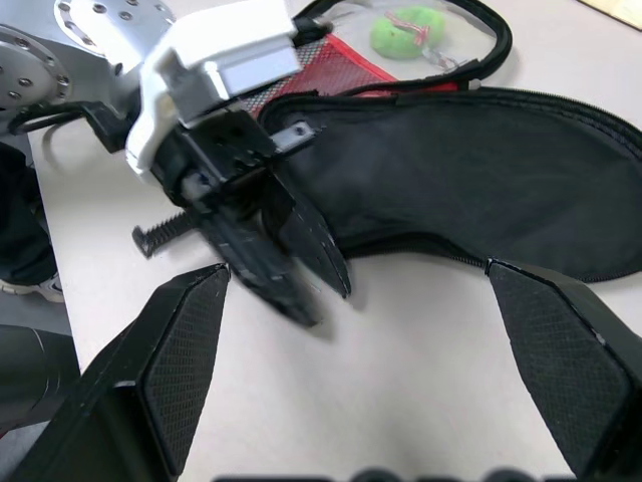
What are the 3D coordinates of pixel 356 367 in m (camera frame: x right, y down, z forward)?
(0.020, 0.062, 0.193)

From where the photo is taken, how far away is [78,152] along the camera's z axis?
27.0 cm

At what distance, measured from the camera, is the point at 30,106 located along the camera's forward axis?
0.727 ft

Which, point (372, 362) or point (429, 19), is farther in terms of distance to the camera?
point (429, 19)

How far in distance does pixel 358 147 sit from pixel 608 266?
170mm

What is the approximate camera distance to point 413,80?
0.32 metres

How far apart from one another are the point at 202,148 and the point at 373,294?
0.12 metres

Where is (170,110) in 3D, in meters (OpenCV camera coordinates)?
(-0.061, -0.054, 0.165)

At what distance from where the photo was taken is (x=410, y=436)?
17.7 cm

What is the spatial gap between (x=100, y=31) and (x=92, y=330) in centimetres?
15.1

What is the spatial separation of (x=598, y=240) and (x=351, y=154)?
0.539 feet

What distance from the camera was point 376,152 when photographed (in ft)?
0.90

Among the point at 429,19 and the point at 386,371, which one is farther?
the point at 429,19

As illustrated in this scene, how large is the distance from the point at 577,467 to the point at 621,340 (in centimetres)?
2.4

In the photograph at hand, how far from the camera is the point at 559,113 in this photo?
1.031ft

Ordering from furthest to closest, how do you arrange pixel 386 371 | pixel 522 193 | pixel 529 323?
1. pixel 522 193
2. pixel 386 371
3. pixel 529 323

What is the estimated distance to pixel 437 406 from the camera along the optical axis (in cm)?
18.5

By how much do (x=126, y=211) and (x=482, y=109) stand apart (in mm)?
272

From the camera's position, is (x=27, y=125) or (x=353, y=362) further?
(x=27, y=125)

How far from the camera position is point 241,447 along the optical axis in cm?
17.2

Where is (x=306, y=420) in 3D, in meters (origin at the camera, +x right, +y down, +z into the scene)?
(-0.004, 0.082, 0.179)

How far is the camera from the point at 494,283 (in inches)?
4.03

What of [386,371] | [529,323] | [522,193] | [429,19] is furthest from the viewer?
[429,19]
